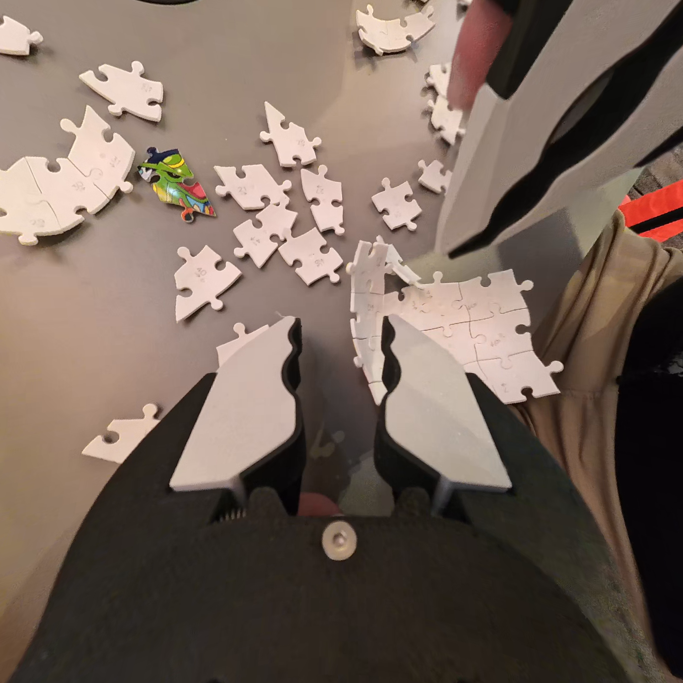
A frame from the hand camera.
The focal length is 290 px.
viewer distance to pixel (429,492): 64 mm
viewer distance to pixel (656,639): 179 mm
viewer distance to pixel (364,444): 157 mm
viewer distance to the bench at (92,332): 133 mm
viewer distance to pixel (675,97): 81 mm
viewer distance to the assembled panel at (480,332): 165 mm
